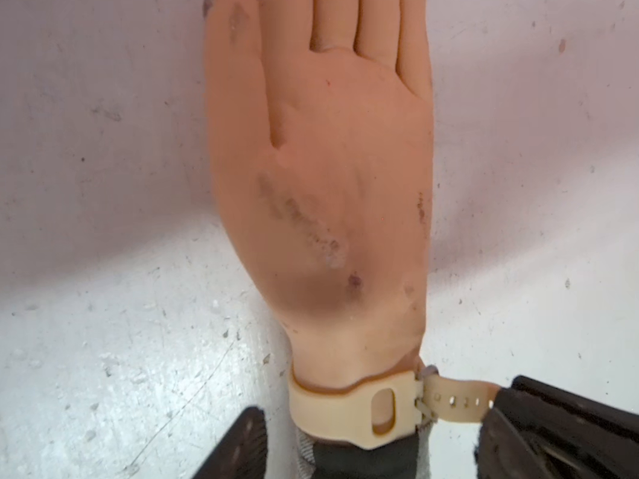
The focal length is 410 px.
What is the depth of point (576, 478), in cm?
12.8
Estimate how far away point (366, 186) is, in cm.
13.1
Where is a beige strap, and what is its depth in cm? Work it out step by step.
Position in the image: (431, 396)
Edge pixels: (290, 412), (491, 405)
Size in pixels = √((491 - 290)² + (412 - 405)²) = 201 px
True size ≈ 7.1 cm
Depth = focal length · true size / size in pixels = 410 · 7.1 / 201 = 14.5 cm
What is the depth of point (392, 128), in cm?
13.7
